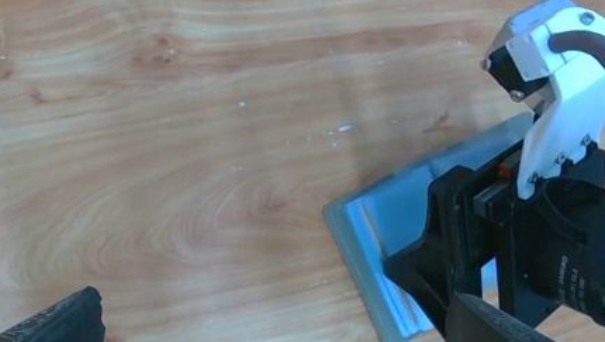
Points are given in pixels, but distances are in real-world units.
the point at (339, 85)–the point at (30, 161) distance = 19.6 cm
the point at (30, 335) camera distance = 10.5 cm
which nearer the point at (339, 85) or the point at (30, 161) = the point at (30, 161)
